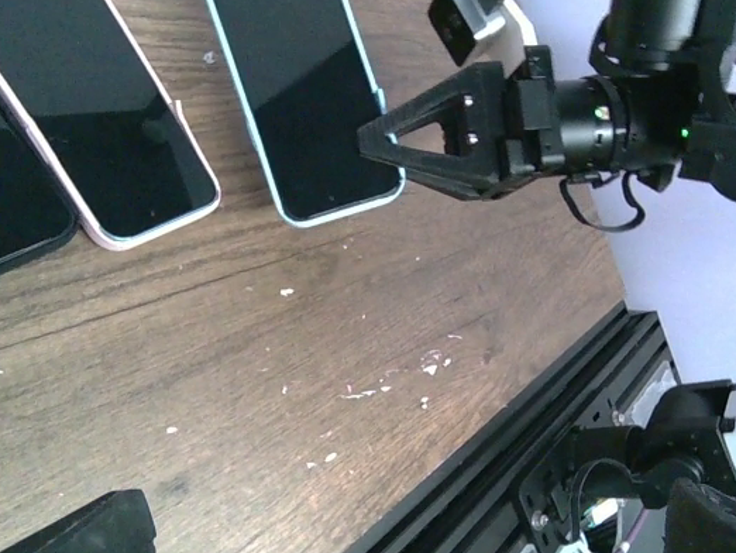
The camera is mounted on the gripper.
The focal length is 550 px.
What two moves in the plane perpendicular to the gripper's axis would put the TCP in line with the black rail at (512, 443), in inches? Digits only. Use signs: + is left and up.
[-3.6, -8.7]
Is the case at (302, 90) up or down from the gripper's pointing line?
up
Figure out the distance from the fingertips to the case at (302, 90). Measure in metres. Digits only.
0.272
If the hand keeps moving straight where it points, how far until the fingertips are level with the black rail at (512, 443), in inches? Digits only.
12.2
